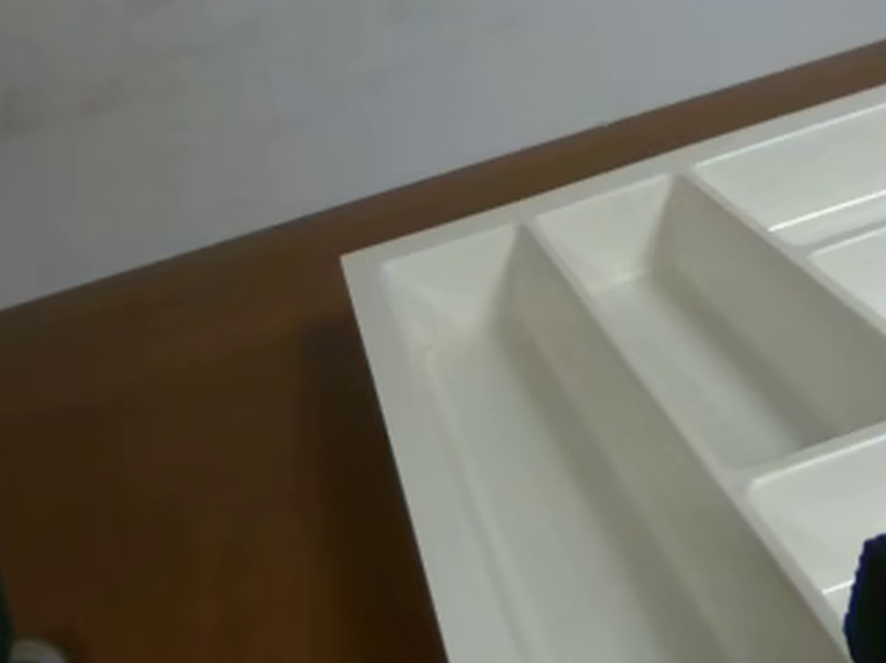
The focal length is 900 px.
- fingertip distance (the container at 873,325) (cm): 26.4
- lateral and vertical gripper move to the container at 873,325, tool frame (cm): right: 15.2, down: 8.1
